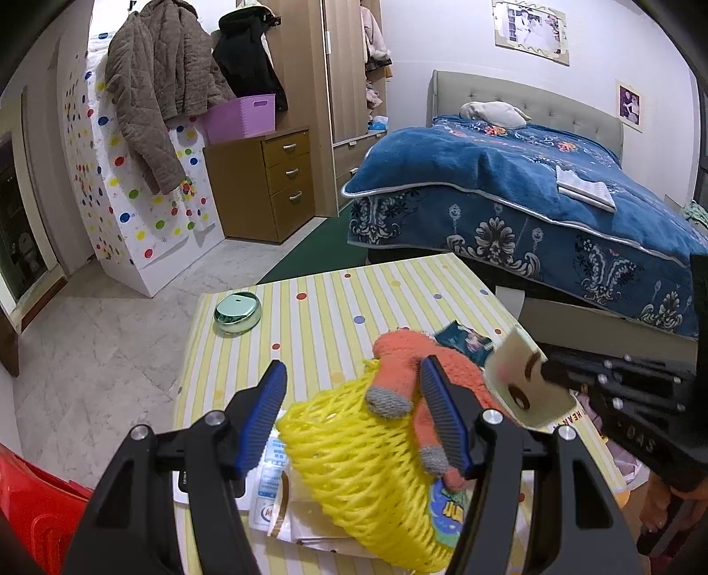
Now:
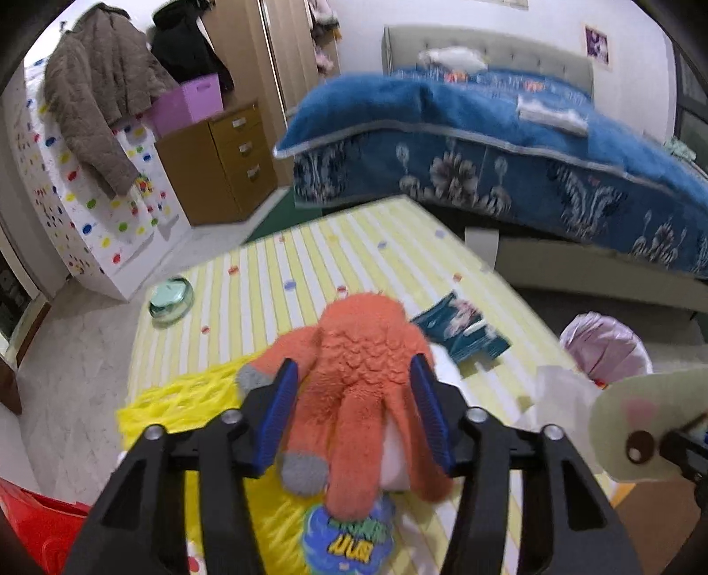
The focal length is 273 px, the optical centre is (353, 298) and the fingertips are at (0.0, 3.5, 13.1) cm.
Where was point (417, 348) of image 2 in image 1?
[481, 383]
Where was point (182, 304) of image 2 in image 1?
[251, 318]
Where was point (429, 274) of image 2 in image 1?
[476, 326]
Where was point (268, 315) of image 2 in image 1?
[340, 343]
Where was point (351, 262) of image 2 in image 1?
[412, 306]
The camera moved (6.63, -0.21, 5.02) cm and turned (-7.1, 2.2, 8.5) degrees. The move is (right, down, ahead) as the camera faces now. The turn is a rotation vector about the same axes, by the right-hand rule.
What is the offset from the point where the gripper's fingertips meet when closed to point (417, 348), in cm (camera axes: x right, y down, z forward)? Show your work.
Match in image 1: (481, 383)
Lens distortion: too large to triangulate
Estimated depth ≈ 14.0 cm
Right of the camera = (x - centre x) * depth / focal length = (417 - 353) * 14.0 / 273 = 3.3 cm
Down from the camera = (y - centre y) * depth / focal length = (348 - 298) * 14.0 / 273 = 2.6 cm
From the fingertips = (right, down, depth) - fingertips = (3.3, 2.6, 14.0) - (0.0, 3.5, 13.1) = (3.3, -0.9, 0.9) cm
If I closed now, would that point be between the fingertips? maybe
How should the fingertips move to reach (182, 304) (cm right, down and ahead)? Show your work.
Match in image 1: (251, 318)
Lens distortion: too large to triangulate
Estimated depth ≈ 29.0 cm
Right of the camera ≈ -21.2 cm
Down from the camera ≈ 0.6 cm
From the fingertips = (right, down, depth) - fingertips = (-21.2, 0.6, 29.0) - (0.0, 3.5, 13.1) = (-21.2, -2.9, 15.9) cm
If I closed now, would that point be between the fingertips? no
